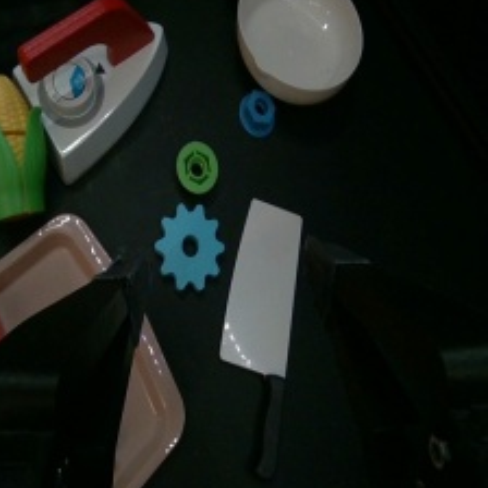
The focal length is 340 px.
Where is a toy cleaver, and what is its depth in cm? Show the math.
Pixel: (269, 323)
Endpoints: (223, 334), (288, 341)
Size in the image = √((288 − 223)² + (341 − 334)²) = 65 px
Actual size ≈ 5.1 cm
Distance from the camera = focal length × actual size ÷ size in the image = 340 × 5.1 ÷ 65 = 26.7 cm
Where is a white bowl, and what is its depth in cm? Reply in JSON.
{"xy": [299, 33], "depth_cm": 33.0}
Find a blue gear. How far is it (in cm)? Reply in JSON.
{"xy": [190, 249], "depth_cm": 26.7}
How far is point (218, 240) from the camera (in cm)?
27.4
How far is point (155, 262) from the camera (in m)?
0.261
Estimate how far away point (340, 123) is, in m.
0.327
